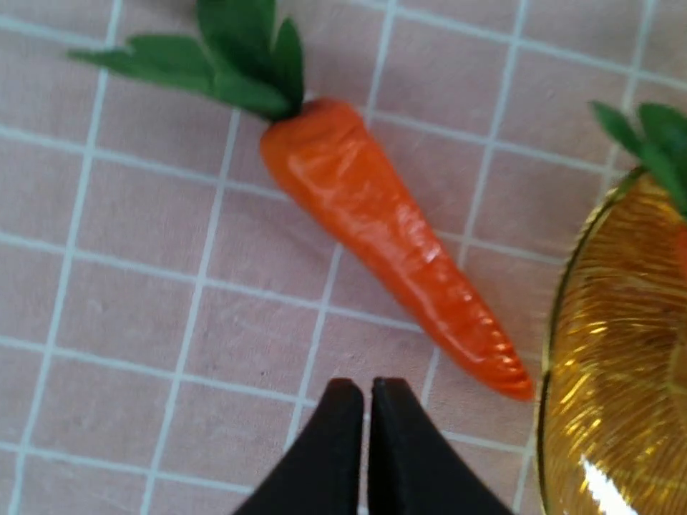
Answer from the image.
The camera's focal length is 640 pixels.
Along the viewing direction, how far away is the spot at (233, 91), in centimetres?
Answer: From the lens, the spot at (233, 91) is about 24.8 cm away.
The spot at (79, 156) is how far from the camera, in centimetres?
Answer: The distance between the lens and the spot at (79, 156) is 25.8 cm.
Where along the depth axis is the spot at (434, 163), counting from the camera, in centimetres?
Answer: The range from the camera to the spot at (434, 163) is 26.8 cm.
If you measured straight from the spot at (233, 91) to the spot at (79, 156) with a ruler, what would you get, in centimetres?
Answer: The distance of the spot at (233, 91) from the spot at (79, 156) is about 6.7 cm.
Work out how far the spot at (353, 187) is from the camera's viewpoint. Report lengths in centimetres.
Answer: The distance from the camera to the spot at (353, 187) is 23.9 cm.
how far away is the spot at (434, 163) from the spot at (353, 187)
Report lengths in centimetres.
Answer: The distance from the spot at (353, 187) to the spot at (434, 163) is 4.7 cm.
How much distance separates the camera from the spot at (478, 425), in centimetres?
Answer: Seen from the camera, the spot at (478, 425) lies at a depth of 27.5 cm.
